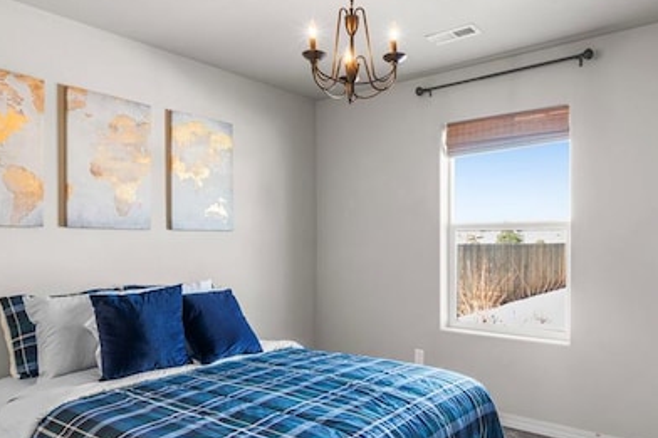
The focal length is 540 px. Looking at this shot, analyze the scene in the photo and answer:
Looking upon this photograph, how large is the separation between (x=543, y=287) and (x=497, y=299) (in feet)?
1.15

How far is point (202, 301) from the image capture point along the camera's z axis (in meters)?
3.11

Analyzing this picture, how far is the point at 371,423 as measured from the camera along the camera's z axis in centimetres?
196

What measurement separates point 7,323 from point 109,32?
5.97 feet

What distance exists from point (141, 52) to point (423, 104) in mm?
2021

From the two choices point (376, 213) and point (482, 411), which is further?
point (376, 213)

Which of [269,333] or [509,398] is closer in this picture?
[509,398]

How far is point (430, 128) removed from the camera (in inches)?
164

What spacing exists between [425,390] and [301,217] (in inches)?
102

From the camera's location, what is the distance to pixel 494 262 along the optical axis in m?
3.92

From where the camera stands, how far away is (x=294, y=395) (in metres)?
2.28

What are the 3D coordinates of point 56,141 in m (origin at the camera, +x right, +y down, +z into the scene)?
(-1.54, -0.43, 3.21)

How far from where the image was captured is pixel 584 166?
3410 mm

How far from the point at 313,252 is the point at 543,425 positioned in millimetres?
2325

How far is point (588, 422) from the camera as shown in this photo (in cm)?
329

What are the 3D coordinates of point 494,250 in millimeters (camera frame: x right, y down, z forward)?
(1214, 238, 3927)

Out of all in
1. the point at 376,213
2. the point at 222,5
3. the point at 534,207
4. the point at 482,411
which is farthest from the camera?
the point at 376,213

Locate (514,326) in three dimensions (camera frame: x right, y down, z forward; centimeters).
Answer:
(133, 77, 379)

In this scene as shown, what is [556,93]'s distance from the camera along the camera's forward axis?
355cm

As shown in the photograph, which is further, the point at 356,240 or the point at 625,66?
the point at 356,240

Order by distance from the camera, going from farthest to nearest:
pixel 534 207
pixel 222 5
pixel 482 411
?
pixel 534 207 > pixel 222 5 > pixel 482 411

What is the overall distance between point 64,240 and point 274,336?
183 cm

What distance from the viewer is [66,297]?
9.45ft
